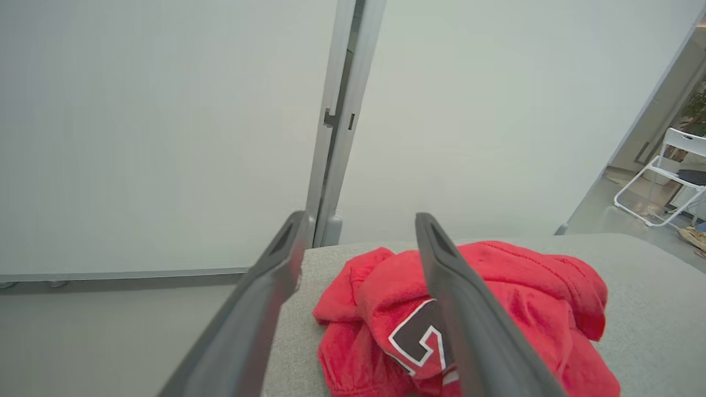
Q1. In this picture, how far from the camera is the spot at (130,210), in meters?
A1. 0.532 meters

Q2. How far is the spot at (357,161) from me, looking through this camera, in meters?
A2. 0.641 meters

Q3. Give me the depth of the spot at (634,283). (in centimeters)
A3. 47.6 centimeters

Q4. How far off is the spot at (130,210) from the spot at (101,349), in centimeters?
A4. 28.0 centimeters

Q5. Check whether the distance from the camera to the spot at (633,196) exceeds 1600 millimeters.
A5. yes

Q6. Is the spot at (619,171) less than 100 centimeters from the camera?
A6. no

